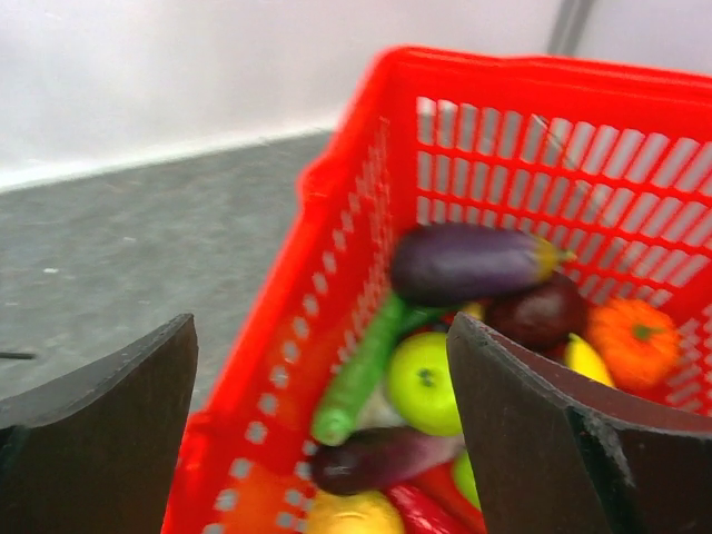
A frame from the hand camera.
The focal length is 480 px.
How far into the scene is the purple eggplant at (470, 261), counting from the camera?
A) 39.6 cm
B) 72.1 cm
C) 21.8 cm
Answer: A
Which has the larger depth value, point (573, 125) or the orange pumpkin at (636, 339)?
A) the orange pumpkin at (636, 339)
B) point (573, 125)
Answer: A
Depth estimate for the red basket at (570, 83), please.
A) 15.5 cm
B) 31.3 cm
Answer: B
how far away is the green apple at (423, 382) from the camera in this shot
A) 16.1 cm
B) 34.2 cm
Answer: B
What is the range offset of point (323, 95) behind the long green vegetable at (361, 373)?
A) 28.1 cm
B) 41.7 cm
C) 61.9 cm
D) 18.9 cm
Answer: A
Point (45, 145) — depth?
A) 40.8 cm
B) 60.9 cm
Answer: B
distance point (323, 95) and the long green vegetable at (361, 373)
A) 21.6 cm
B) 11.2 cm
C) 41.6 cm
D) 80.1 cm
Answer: C
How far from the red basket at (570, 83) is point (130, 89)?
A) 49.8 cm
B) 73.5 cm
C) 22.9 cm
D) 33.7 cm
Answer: A
